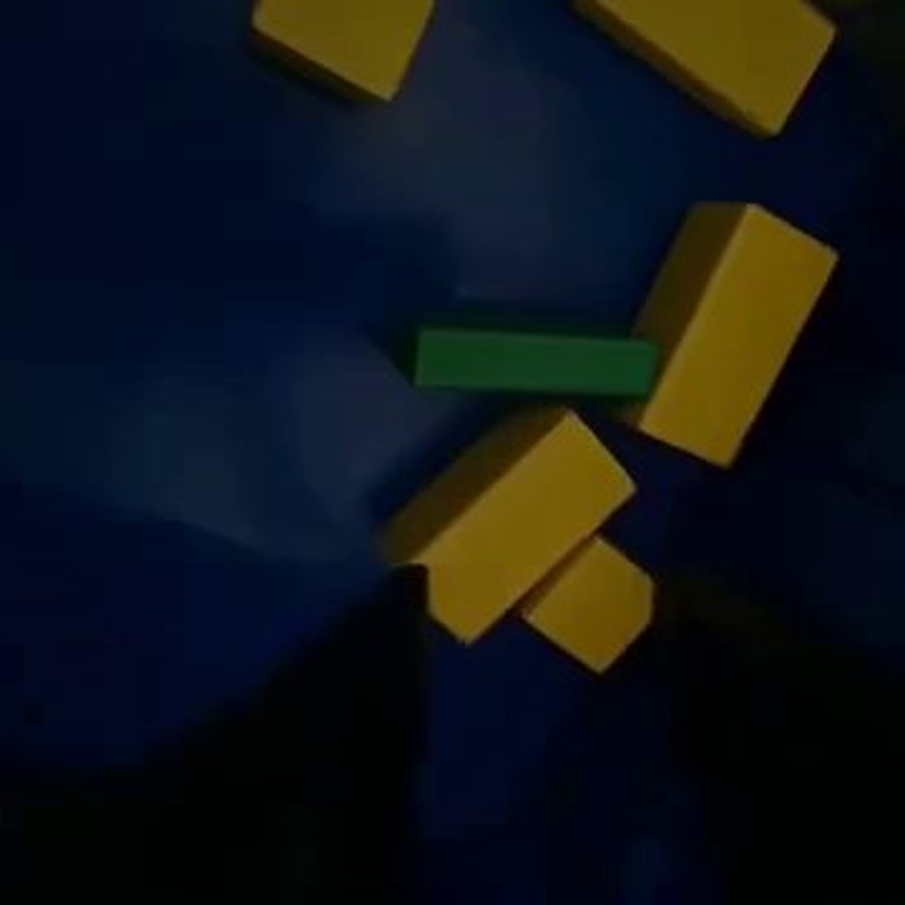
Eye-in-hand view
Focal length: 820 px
**In the gripper's own coordinates, how far up or down is the yellow rectangular toy block at [592, 604] from its approach axis, in centimeters?**
Moving 5.1 cm down aligns it.

**Tell me the distance between the camera and the green block at [468, 360]. Answer in centimeters.**
Roughly 18.2 cm from the viewpoint.

**What is the forward (approach-axis) distance from the jaw tips to the yellow rectangular toy block at [592, 604], in centimeters?**
8.8 cm forward.

**Align with the green block at [468, 360]: left or right?**
Pretty sure it's left.

**Tell me whether the green block at [468, 360] is above or below the gripper axis in the wrist view, and how far. Answer in centimeters.**
Roughly 1.4 cm up.

